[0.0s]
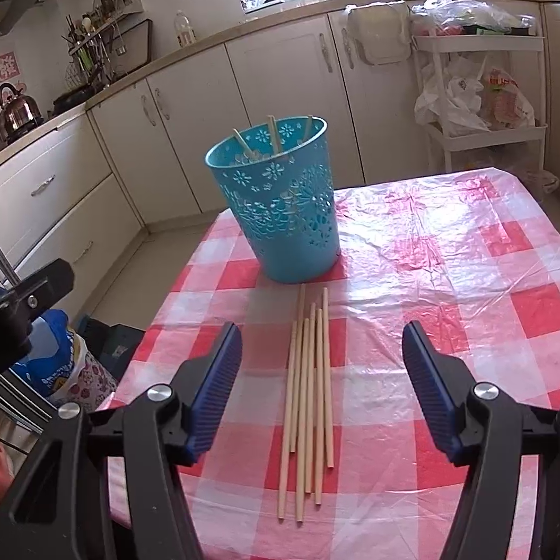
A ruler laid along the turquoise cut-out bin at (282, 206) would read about 7.5 in.
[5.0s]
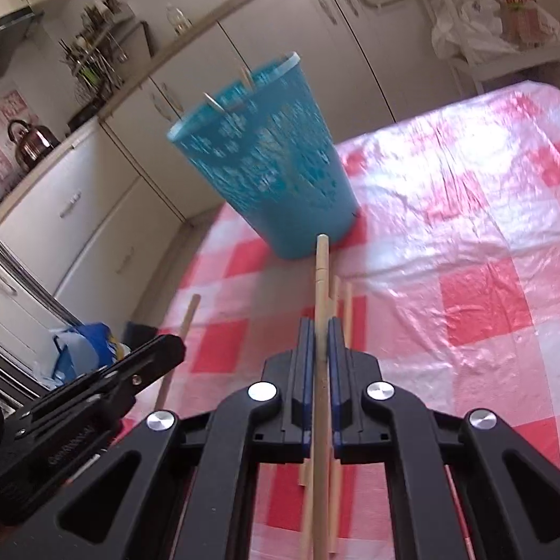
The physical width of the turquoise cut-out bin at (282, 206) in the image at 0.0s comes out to 4.3 in.
